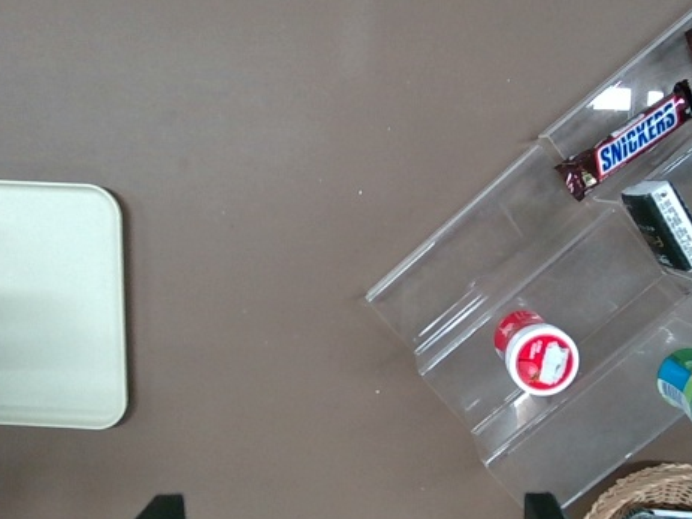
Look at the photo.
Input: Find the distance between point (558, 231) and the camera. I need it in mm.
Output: 571 mm
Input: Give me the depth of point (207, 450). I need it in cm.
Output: 63.8 cm
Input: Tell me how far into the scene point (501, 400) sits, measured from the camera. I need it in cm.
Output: 57.2 cm
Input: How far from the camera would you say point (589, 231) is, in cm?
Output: 56.5 cm
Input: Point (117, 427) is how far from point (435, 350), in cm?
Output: 34.9 cm
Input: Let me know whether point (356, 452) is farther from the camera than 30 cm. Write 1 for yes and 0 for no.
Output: 1
